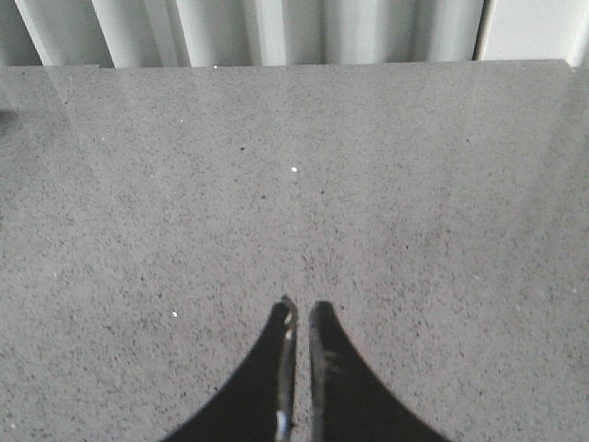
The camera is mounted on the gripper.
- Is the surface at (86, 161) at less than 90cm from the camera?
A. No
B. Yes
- B.
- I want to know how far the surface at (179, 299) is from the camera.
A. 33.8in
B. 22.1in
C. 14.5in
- C.
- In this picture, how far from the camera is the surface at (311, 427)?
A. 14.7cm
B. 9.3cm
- B.
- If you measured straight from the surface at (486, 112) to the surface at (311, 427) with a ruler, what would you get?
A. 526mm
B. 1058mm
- A.
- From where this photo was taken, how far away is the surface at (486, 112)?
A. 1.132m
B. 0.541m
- B.
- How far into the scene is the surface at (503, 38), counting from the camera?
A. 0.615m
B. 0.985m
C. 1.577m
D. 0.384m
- A.
